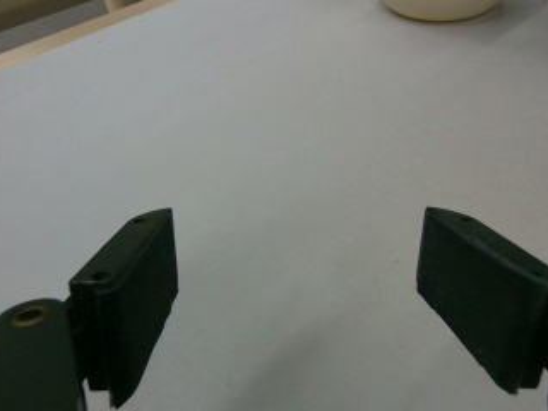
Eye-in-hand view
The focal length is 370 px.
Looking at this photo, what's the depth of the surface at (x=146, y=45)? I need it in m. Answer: The depth is 0.333m.
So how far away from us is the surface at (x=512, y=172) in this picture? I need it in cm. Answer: Depth: 20.3cm.
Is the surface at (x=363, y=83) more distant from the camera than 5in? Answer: yes
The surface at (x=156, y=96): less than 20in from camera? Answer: yes
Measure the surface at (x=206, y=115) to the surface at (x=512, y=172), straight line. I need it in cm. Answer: I'd say 19.0cm.
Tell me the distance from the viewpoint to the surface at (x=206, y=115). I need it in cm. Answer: Depth: 25.7cm.
